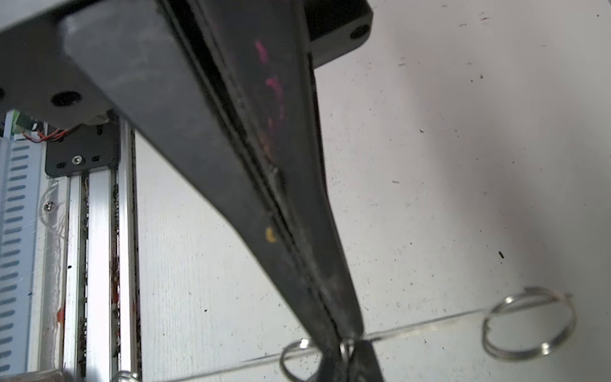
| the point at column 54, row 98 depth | 101mm |
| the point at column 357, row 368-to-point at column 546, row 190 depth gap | 342mm |
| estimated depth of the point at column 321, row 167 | 79mm |
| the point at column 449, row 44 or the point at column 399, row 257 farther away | The point at column 449, row 44 |
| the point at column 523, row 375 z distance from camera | 374mm |
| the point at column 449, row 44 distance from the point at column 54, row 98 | 504mm |
